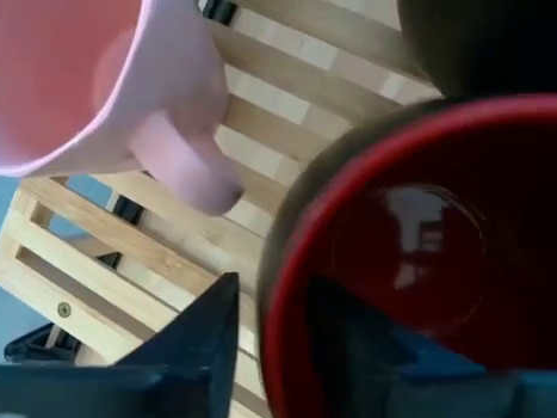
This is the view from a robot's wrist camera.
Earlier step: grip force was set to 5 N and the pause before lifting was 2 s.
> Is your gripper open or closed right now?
My gripper is open, with a gap between its two dark fingers.
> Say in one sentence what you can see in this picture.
The picture shows a pink mug and a dark, red-lined vessel over a light wooden slatted rack, with dark gripper fingers at the bottom.
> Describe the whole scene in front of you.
A pink mug with a handle is at the upper left, and a dark vessel with a glossy red inside fills much of the right side. Behind them is a light wooden slatted rack with some black fittings, and another dark object is partly visible at the top right. My dark gripper fingers reach in from the bottom of the view.
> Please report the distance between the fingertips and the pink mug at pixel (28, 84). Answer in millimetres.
About 117 mm
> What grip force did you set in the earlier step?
I set the grip force to 5 N.
